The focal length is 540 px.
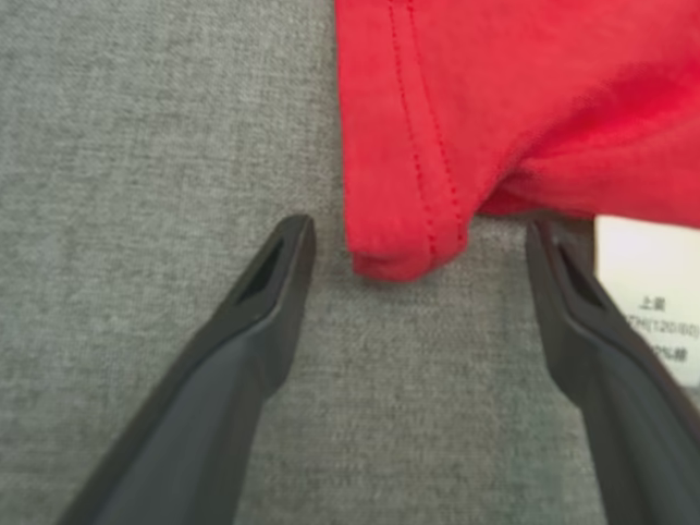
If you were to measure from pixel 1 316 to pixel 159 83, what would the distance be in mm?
50

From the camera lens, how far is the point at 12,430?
0.089 m

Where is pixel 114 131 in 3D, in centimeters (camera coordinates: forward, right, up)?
(10.3, -4.4, 2.5)

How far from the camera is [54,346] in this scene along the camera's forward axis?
9.2 cm

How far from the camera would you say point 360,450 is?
9.2 cm

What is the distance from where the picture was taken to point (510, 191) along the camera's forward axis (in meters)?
0.101

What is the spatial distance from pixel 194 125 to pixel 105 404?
5.2 cm

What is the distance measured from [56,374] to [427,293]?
0.207 ft

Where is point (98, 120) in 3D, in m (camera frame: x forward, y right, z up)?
(0.103, -0.048, 0.027)

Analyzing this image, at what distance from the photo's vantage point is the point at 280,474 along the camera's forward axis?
0.298 ft

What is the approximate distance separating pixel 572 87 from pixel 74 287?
101mm

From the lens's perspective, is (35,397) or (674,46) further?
(674,46)

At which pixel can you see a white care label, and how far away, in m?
[660, 292], 0.094 m

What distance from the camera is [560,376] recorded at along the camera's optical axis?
3.26 inches

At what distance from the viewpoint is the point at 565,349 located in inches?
3.12

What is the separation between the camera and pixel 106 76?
10.6 centimetres
